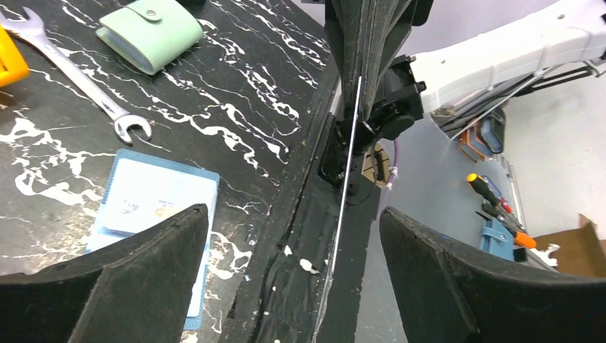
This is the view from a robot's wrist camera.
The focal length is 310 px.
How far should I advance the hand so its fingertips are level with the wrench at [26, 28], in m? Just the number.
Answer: 0.222
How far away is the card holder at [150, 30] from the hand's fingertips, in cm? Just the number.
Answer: 32.1
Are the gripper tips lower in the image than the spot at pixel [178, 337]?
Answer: no
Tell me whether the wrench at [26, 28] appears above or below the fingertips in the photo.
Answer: above
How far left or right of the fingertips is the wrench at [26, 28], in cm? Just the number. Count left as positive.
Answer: 26.7
